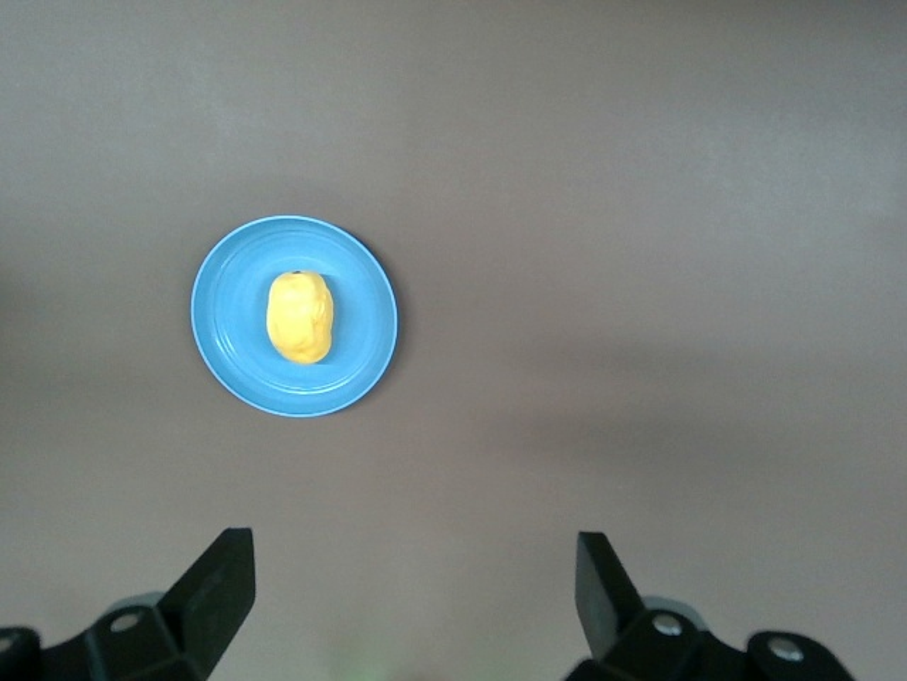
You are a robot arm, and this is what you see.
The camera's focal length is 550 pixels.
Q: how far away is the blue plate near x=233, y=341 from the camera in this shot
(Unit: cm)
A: Around 54.9 cm
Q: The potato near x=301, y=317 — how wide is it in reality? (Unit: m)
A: Around 0.059 m
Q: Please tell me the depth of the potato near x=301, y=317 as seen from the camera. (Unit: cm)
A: Around 50.0 cm
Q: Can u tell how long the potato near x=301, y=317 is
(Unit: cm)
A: Around 8.6 cm
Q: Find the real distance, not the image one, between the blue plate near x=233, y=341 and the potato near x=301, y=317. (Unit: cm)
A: Around 9.8 cm
